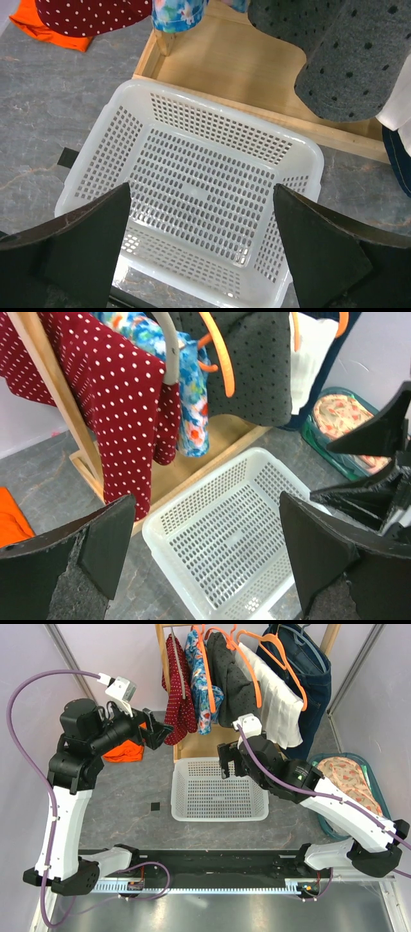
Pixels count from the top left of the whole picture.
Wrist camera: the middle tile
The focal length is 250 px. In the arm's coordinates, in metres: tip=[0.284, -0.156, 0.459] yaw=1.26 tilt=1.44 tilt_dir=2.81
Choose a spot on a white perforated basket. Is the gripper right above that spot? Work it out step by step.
White perforated basket: pixel (154, 530)
Where the gripper would land: (183, 581)
Offset right in the picture ≈ -0.063 m
Offset up in the picture ≈ 0.094 m
Picture right, in the arm's axes = (cos(yaw), sin(yaw)) = (cos(1.26), sin(1.26)) = (0.306, 0.952)
Picture up, in the arm's axes = (-sin(yaw), cos(yaw)) = (-0.952, 0.306)
Move = offset right * picture right + offset up * picture up = -0.063 * (0.306, 0.952) + 0.094 * (-0.952, 0.306) = (-0.109, -0.031) m
Goal = tip + move = (0.284, -0.156) + (-0.109, -0.031) = (0.175, -0.187) m
Distance to move = sqrt((-0.109)^2 + (-0.031)^2) = 0.113 m
Lined up (within 0.02 m)? 0.113 >= 0.02, so no
